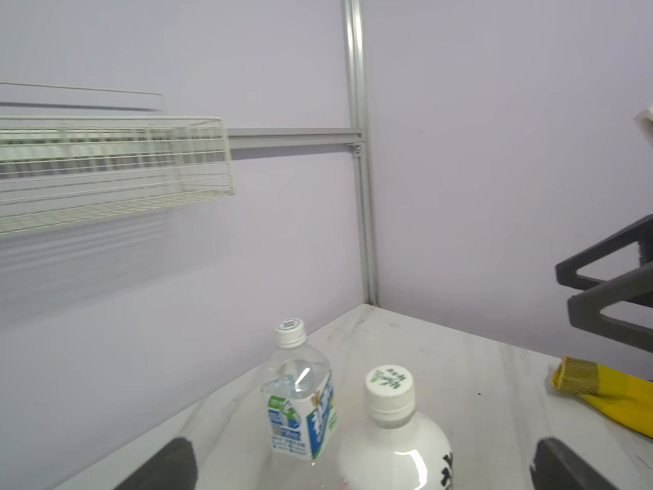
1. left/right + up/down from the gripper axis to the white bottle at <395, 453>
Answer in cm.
Right by 1.5 centimetres / down by 9.5 centimetres
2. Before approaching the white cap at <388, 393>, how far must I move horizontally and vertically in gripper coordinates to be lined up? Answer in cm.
Right by 1.1 centimetres / down by 6.4 centimetres
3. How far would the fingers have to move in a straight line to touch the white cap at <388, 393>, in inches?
4.1 inches
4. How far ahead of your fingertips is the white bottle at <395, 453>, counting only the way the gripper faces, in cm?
6.9 centimetres
